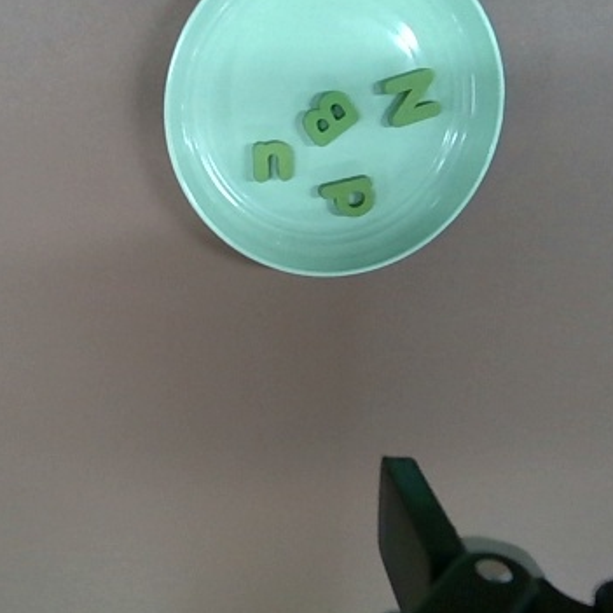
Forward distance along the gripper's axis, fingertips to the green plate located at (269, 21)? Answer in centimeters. 24.6
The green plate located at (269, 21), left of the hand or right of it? right
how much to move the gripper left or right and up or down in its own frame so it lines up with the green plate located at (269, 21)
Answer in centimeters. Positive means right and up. (3.8, 16.7)
